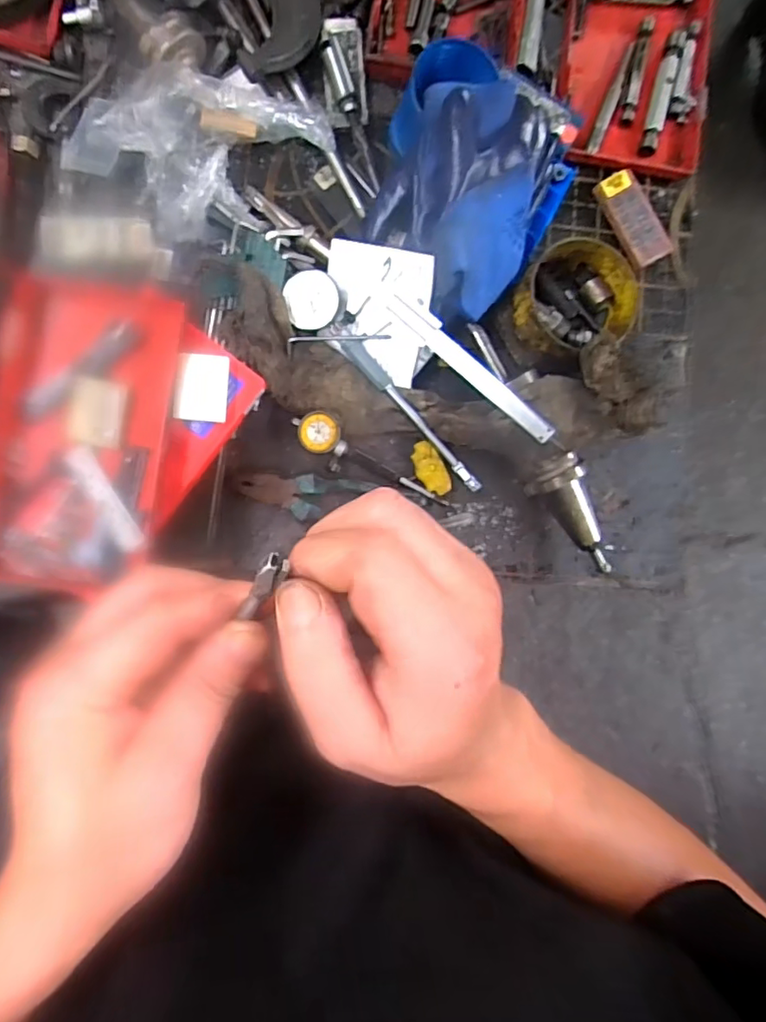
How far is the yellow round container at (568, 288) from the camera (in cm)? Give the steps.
Edge pixels: (512, 297), (640, 297)
True size ≈ 12.9 cm
Size in the image = 640 − 512 = 128 px
Focal length ≈ 560 px
Distance = focal length × true size ÷ size in the image = 560 × 12.9 ÷ 128 = 56.4 cm
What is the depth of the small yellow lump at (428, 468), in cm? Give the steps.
Edge pixels: (415, 443), (446, 496)
True size ≈ 6.2 cm
Size in the image = √((446 − 415)² + (496 − 443)²) = 61 px
Distance = focal length × true size ÷ size in the image = 560 × 6.2 ÷ 61 = 56.9 cm
